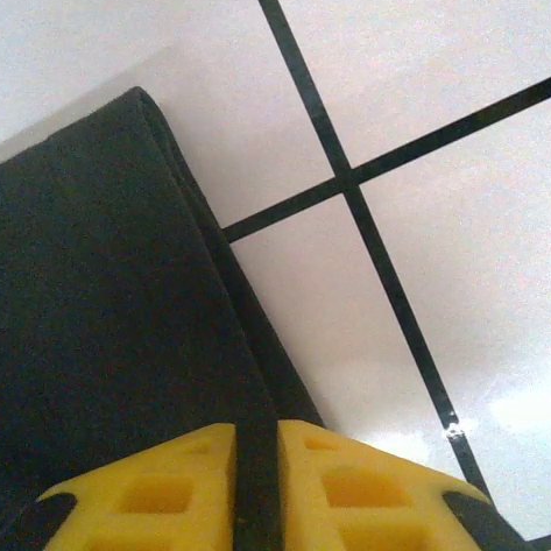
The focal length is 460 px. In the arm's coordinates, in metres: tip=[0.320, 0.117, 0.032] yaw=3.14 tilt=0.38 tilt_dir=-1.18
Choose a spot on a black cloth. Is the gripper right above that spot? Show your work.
Black cloth: at (73, 320)
Spot straight below the gripper: (261, 436)
Gap right in the image: about -0.043 m
Gap up in the image: about 0.023 m
Image right, in the arm's axes = (cos(yaw), sin(yaw)) = (cos(3.14), sin(3.14)) = (-1.000, 0.002)
Image up, in the arm's axes = (-sin(yaw), cos(yaw)) = (-0.002, -1.000)
Move = gap right * image right + gap up * image up = -0.043 * (-1.000, 0.002) + 0.023 * (-0.002, -1.000) = (0.043, -0.023) m
New position = tip + move = (0.320, 0.117) + (0.043, -0.023) = (0.363, 0.094) m
Length of the move = sqrt(0.043^2 + (-0.023)^2) = 0.049 m
Lined up (within 0.02 m)? 0.049 >= 0.02, so no
